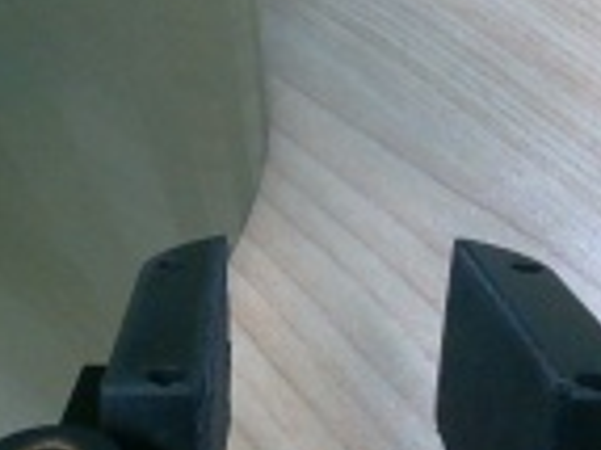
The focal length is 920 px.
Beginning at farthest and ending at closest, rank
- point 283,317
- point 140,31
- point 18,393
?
point 283,317 → point 18,393 → point 140,31

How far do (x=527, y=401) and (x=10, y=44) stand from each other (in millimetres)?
66

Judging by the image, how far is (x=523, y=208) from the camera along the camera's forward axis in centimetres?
17.7

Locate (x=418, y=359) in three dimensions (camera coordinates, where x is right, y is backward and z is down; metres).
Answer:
(0.021, -0.164, 0.024)

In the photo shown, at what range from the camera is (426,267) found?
173mm

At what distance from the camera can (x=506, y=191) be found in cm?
18.0

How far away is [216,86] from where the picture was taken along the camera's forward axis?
0.145 meters

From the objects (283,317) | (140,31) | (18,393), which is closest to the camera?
(140,31)

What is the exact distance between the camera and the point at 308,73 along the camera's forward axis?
201 mm

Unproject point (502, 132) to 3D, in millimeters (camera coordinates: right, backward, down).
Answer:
(40, -186, -18)

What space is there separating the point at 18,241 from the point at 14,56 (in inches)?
1.21

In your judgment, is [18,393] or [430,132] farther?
[430,132]

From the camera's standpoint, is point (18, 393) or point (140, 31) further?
point (18, 393)

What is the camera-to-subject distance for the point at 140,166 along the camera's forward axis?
0.135m

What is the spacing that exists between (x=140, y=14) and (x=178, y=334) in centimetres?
5.1

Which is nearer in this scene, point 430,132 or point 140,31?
point 140,31

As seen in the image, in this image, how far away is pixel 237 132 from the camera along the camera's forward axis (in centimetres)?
16.3

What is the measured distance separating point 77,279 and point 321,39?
97 mm

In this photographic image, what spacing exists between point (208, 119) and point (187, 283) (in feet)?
0.198

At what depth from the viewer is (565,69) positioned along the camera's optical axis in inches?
7.59

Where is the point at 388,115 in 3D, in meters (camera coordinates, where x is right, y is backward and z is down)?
(0.018, -0.192, -0.022)

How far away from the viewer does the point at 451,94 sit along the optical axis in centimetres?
19.3
